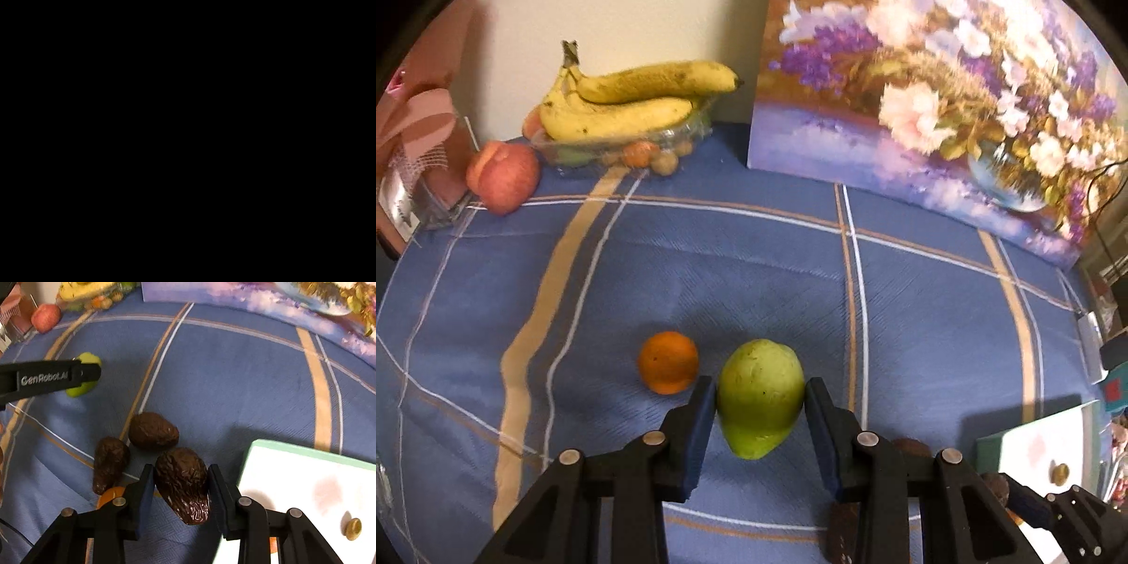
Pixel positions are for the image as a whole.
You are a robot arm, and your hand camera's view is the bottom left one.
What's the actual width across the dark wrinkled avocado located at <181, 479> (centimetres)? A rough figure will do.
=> The dark wrinkled avocado located at <181, 479> measures 3 cm across.
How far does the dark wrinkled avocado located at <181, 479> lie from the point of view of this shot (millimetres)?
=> The camera is separated from the dark wrinkled avocado located at <181, 479> by 104 mm.
